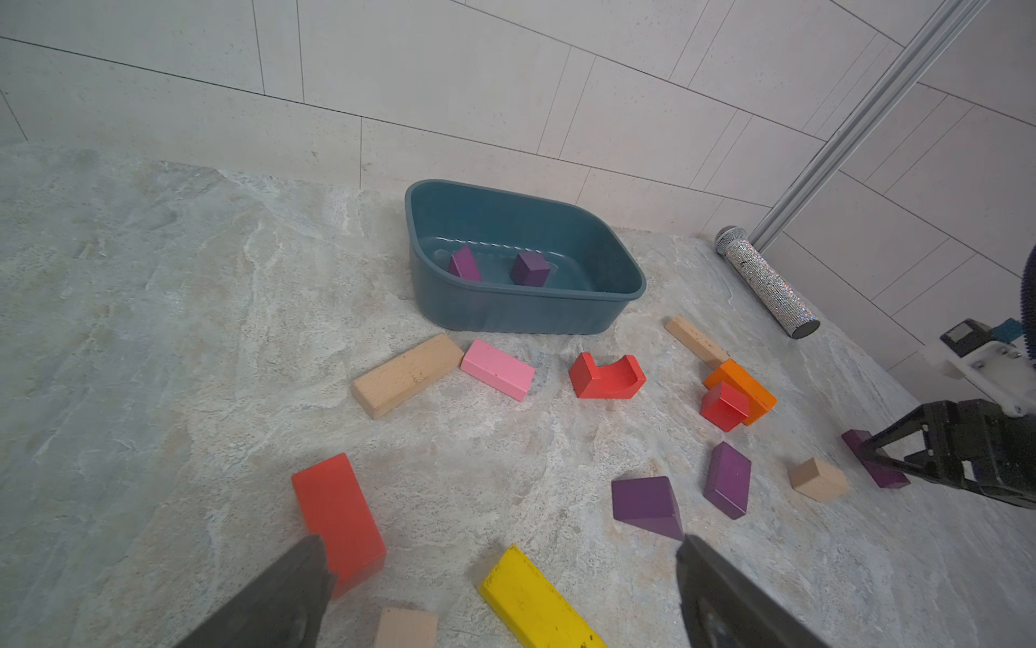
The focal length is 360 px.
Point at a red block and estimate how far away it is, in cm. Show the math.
Pixel: (724, 403)
Endpoints: (713, 423), (737, 390)
Span in the image = sqrt((737 - 713)^2 + (423 - 390)^2) = 41 px
True span: about 3.9 cm
Distance from the camera = focal length * true span / span in the image = 360 * 3.9 / 41 = 34.2 cm
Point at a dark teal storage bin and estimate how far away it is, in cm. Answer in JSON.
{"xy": [505, 223], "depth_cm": 45.2}
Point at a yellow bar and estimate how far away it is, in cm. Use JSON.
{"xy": [516, 590], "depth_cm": 21.1}
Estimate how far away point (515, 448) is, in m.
0.286
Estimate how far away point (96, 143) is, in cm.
35.8
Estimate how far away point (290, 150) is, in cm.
41.8
